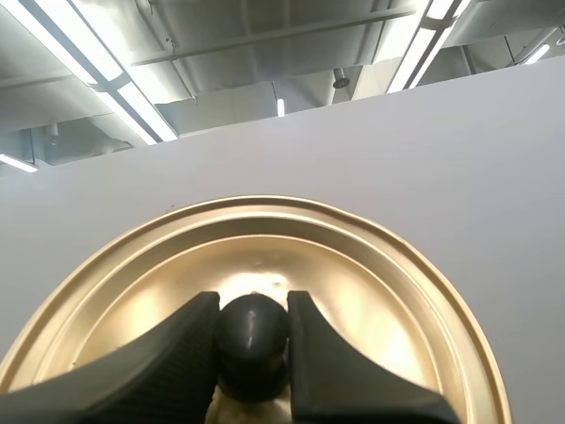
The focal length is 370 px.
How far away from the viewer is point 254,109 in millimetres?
3155

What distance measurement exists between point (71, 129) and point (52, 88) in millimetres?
955

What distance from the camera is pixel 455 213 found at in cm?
34.2

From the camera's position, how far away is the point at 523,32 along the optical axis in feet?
9.038

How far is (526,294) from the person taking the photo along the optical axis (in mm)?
293

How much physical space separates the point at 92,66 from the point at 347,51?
1.591m

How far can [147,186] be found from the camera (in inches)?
15.91

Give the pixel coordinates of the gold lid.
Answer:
(268, 236)

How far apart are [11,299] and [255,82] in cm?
259.8

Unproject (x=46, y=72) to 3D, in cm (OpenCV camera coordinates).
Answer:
(-135.8, -80.8, 214.2)

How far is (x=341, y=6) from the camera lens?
2.102m

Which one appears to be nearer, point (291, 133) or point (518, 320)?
point (518, 320)

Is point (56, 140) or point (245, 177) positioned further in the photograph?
point (56, 140)

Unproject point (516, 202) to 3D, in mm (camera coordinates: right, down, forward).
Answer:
(226, -10, 345)

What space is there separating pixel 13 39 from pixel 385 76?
241.0 centimetres

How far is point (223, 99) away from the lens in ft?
10.367

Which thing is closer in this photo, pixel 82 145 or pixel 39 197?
pixel 39 197

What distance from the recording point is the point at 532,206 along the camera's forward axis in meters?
0.341
